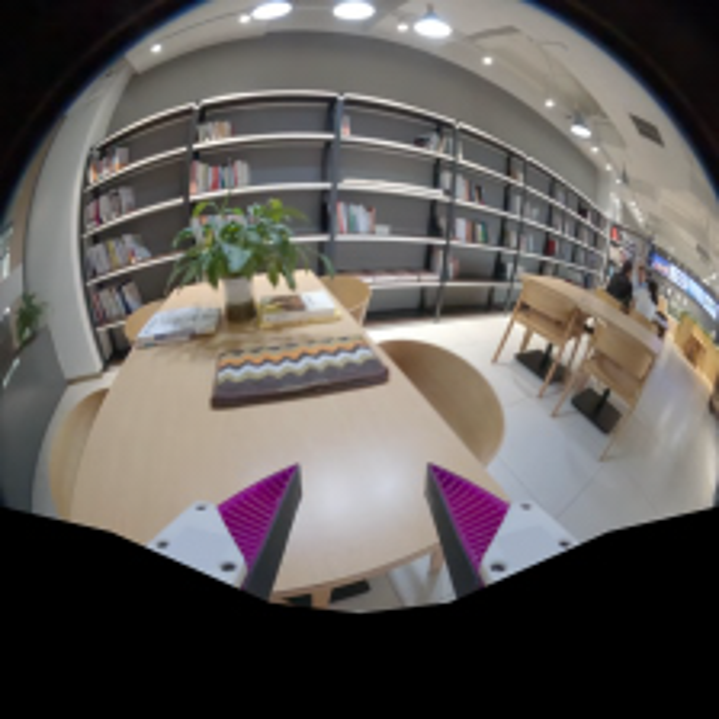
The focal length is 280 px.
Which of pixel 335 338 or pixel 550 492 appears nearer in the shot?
pixel 335 338

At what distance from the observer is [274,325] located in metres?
0.74

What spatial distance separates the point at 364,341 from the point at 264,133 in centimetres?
207.9

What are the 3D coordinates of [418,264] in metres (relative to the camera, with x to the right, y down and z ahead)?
(0.597, -0.954, 2.710)

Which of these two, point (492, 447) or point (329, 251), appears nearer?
point (492, 447)

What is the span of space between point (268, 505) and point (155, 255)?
2.43 m

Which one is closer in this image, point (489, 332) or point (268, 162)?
point (268, 162)

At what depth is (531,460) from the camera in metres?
1.26

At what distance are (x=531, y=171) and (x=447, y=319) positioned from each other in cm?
226.2

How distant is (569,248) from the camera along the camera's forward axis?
3.17m

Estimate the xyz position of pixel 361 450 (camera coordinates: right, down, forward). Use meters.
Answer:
(0.001, 0.141, 0.414)

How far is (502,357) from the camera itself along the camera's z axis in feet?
7.23

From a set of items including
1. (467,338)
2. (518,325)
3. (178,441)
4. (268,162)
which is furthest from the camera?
(518,325)

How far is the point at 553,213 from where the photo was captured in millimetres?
2708

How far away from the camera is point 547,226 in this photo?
8.800 ft

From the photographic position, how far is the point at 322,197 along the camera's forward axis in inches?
81.50

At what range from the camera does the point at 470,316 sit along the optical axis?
115.21 inches

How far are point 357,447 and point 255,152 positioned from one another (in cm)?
229.1

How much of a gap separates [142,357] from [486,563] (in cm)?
81.8

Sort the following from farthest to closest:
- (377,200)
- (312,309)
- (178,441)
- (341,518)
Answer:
1. (377,200)
2. (312,309)
3. (178,441)
4. (341,518)

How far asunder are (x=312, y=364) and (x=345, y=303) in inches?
30.61

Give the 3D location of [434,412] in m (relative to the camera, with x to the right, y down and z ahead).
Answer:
(0.136, 0.098, 0.493)

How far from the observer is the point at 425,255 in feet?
8.77
